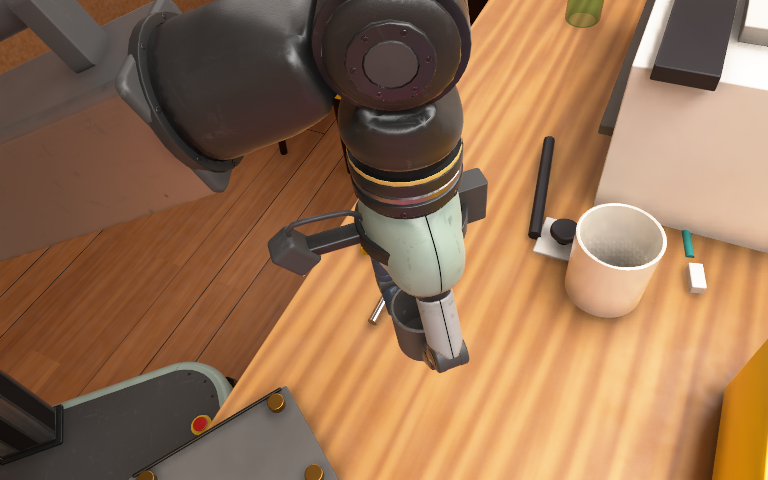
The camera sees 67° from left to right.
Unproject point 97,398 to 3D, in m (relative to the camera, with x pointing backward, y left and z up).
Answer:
(-1.402, 0.691, -0.383)

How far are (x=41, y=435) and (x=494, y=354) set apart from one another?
1150mm

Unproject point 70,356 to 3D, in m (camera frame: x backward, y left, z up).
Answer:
(-1.787, 0.965, -0.359)

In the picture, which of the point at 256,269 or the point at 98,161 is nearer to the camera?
the point at 98,161

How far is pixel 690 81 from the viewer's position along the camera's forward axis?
0.558 meters

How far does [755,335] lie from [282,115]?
0.614 meters

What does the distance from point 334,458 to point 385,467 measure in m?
0.053

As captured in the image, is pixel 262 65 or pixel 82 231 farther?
pixel 82 231

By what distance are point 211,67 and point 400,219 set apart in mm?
119

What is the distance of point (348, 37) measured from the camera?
0.214 metres

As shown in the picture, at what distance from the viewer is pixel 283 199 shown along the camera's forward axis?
6.947 ft

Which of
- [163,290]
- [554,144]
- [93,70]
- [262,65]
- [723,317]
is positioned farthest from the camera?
[163,290]

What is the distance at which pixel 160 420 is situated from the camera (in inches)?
53.22

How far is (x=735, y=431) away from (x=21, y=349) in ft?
6.417

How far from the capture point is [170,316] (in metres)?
1.845

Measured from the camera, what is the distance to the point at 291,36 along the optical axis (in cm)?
22.7

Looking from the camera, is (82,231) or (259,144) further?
(82,231)

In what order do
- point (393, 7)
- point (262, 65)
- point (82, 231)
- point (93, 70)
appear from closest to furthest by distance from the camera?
point (393, 7) < point (262, 65) < point (93, 70) < point (82, 231)

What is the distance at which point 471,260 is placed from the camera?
730 mm

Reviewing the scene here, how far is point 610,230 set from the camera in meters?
0.666

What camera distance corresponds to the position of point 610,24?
101.5 cm

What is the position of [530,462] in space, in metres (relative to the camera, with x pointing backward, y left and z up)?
(-0.572, -0.144, -0.219)

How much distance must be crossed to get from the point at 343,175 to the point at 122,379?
1007 mm
